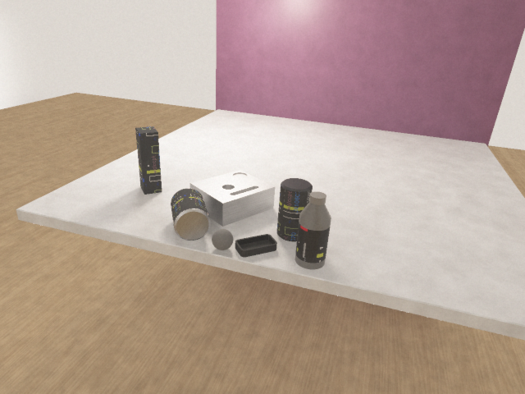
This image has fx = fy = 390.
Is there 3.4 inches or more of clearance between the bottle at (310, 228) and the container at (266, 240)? no
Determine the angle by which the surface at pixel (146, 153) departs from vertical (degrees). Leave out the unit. 0
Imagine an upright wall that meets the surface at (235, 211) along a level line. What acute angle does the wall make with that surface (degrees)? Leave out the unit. 0
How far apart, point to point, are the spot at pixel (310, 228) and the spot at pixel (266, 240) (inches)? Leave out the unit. 5.6
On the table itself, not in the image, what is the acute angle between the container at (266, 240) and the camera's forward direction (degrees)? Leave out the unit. 64
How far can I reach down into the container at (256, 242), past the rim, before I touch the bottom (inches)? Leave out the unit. 0.5
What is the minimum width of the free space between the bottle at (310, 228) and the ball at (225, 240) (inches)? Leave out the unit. 5.0
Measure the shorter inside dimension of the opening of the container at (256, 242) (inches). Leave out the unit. 1.5
